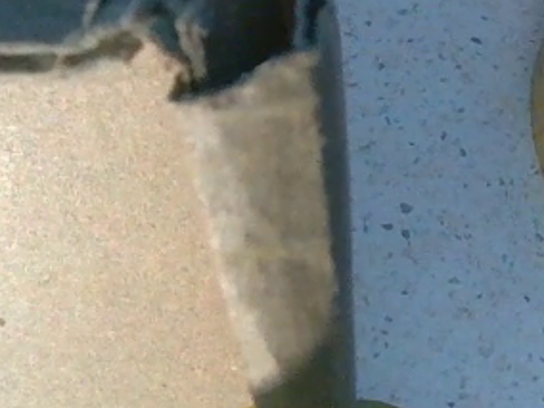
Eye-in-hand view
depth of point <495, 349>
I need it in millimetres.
249 mm
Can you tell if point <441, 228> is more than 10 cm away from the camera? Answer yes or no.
yes
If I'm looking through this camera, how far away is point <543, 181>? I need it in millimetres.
261 mm
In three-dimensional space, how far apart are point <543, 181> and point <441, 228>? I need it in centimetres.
4.1 cm
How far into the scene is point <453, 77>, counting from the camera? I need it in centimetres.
26.9 cm
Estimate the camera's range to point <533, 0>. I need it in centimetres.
27.5 cm
